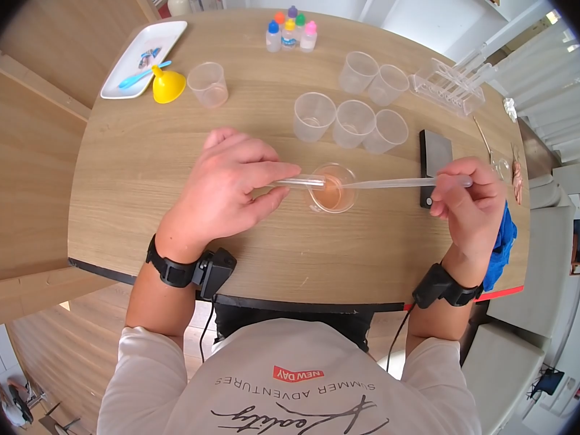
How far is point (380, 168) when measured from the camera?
1.058ft

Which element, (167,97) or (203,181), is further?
(167,97)

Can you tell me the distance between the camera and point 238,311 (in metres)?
0.451

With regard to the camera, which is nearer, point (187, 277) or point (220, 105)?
point (187, 277)

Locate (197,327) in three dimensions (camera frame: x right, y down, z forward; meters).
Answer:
(-0.480, 0.569, 0.987)

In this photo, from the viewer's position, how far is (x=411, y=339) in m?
0.297

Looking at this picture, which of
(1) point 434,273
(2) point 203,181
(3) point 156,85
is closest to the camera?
(2) point 203,181

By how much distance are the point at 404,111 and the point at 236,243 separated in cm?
36.8

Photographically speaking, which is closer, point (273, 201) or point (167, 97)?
point (273, 201)

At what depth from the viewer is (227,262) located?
0.238 metres

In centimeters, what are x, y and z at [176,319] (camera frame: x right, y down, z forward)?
(-14.9, 13.3, 24.4)

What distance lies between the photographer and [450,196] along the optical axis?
0.159m

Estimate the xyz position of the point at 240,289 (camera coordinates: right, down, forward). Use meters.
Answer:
(-0.071, 0.103, 0.301)

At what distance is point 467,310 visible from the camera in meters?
0.225

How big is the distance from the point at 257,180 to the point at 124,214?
0.262m

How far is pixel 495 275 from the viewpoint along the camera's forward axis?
29.6 centimetres

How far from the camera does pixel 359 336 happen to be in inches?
17.27

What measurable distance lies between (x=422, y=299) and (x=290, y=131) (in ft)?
0.963

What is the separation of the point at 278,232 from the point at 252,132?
0.153 m

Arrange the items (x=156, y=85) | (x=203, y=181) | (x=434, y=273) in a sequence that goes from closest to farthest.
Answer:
(x=203, y=181), (x=434, y=273), (x=156, y=85)

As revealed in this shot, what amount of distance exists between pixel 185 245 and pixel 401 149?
13.53 inches

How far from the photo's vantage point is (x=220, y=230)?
20.8 centimetres

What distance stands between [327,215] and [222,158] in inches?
7.09
